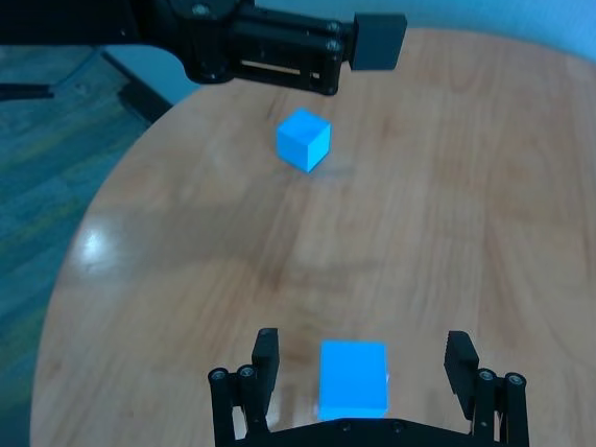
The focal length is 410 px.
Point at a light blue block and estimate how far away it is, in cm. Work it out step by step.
Location: (353, 367)
Edge pixels: (320, 380), (387, 380)
Apparent size = 387 - 320 = 67 px
Physical size ~ 3.5 cm
Depth = focal length * physical size / apparent size = 410 * 3.5 / 67 = 21.4 cm
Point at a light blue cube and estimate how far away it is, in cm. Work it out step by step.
Location: (305, 134)
Edge pixels: (278, 127), (327, 152)
Apparent size = sqrt((327 - 278)**2 + (152 - 127)**2) = 55 px
Physical size ~ 4.3 cm
Depth = focal length * physical size / apparent size = 410 * 4.3 / 55 = 32.1 cm
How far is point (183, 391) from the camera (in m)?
0.234
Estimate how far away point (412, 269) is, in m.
0.286
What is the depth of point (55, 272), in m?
1.043
